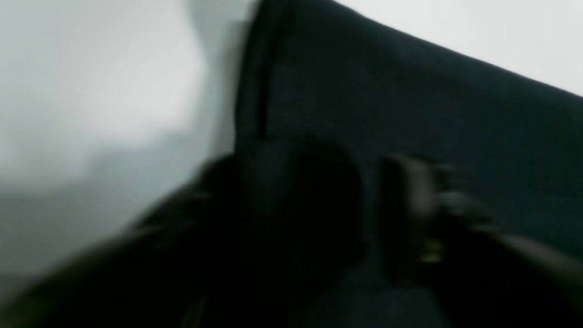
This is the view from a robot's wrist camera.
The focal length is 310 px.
**Question:** Quick one: depth of pixel (183, 17) in centimetres?
**Answer:** 12.8

**Question:** What distance separates pixel (139, 185) from pixel (36, 89) in centimetres?
**Answer:** 4.6

**Question:** Camera distance of pixel (36, 89) in centimetres?
**Answer:** 11.4

**Question:** Pixel (139, 111) — depth in centimetres?
**Answer:** 12.2

**Question:** From this vantage point, how far off is pixel (139, 185) in centimetres?
**Answer:** 11.8

**Question:** depth from camera for pixel (183, 52)
Measure in centimetres.
**Answer:** 12.7

**Question:** depth of pixel (9, 73)
Measure in centimetres.
**Answer:** 11.3

**Question:** i need the depth for pixel (5, 266)
Measure in centimetres.
**Answer:** 10.8

